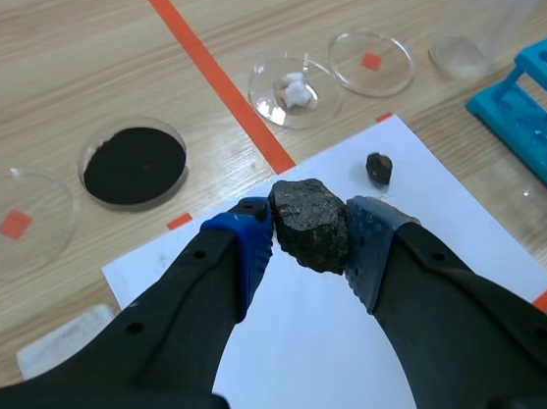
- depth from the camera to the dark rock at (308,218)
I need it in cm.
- 14.6 centimeters
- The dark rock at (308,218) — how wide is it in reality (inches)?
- 1.1 inches
